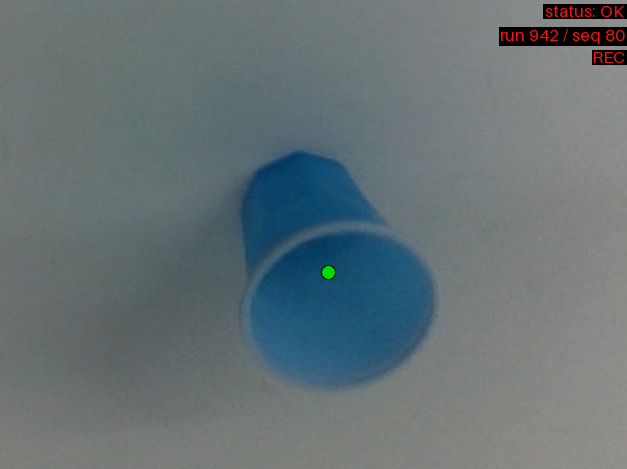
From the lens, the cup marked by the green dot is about 38.5 cm away.
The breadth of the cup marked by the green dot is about 8.5 cm.
